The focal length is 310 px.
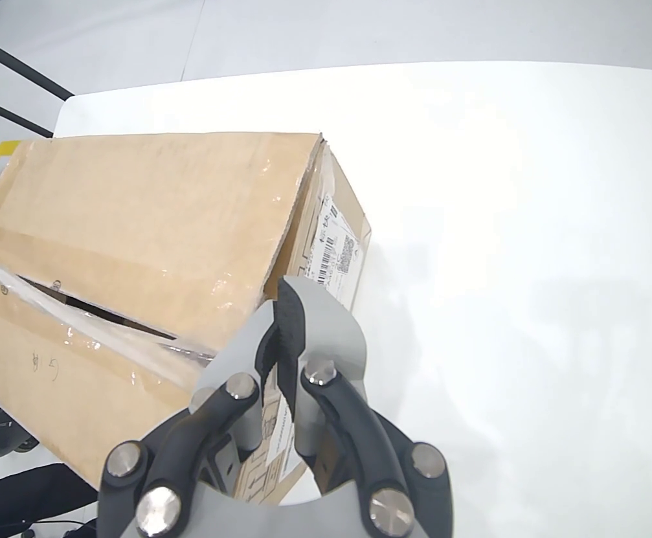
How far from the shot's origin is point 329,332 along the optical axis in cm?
9.4

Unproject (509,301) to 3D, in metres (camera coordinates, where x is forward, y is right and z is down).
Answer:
(0.267, 0.149, 0.028)

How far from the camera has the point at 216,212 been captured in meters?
0.159

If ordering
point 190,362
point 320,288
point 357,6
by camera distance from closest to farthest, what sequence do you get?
point 320,288 → point 190,362 → point 357,6

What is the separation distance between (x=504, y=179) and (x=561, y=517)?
0.271 m

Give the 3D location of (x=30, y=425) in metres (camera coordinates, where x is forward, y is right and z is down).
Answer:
(0.200, -0.224, 0.119)

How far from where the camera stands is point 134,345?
0.152 metres

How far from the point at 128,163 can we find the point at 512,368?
0.325 m

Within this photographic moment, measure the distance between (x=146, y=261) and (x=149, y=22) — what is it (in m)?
1.808

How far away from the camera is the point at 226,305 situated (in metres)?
0.141

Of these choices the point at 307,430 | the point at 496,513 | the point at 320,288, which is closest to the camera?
the point at 307,430

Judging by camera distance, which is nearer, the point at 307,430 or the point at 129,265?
the point at 307,430

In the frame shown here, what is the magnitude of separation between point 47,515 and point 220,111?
38.30 inches

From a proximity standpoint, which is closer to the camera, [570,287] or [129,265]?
[129,265]

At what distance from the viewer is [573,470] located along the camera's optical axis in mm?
236

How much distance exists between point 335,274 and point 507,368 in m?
0.166

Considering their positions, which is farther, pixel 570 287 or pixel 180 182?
pixel 570 287

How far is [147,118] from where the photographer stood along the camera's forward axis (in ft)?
1.483

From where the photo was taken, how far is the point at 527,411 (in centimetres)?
25.1

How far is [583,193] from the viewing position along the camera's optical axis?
263mm

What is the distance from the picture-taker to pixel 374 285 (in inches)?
11.93

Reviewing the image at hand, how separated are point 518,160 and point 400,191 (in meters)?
0.100

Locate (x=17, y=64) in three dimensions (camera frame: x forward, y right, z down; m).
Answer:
(0.538, -0.627, -0.423)
